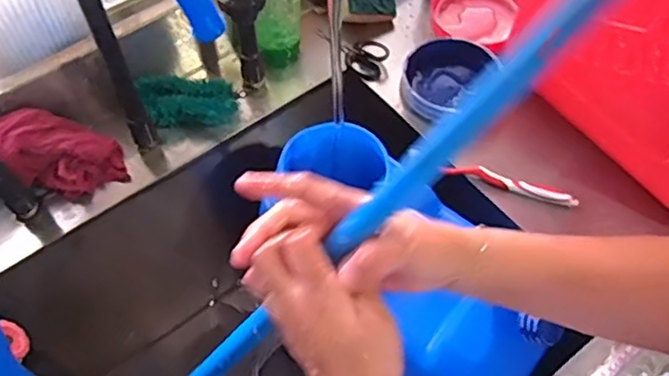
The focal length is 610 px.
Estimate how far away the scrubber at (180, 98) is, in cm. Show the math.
Edges: (142, 102), (238, 104)
Real span ≈ 11.3 cm
Span in the image = √((238 − 142)² + (104 − 102)²) = 96 px
Depth = focal length × real span / span in the image = 610 × 11.3 / 96 = 71.8 cm
